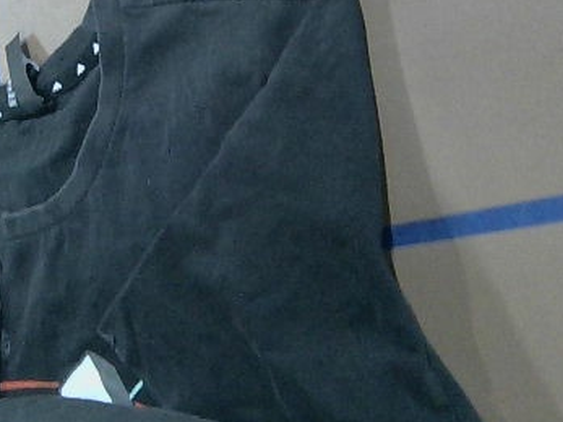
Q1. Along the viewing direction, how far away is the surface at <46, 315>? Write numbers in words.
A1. Four hundred fifty millimetres

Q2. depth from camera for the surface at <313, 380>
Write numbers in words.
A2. Three hundred fifty-eight millimetres

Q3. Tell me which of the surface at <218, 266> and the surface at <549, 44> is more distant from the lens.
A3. The surface at <218, 266>

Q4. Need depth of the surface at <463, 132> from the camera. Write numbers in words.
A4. Three hundred thirteen millimetres

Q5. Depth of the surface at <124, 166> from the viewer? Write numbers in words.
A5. Four hundred seven millimetres

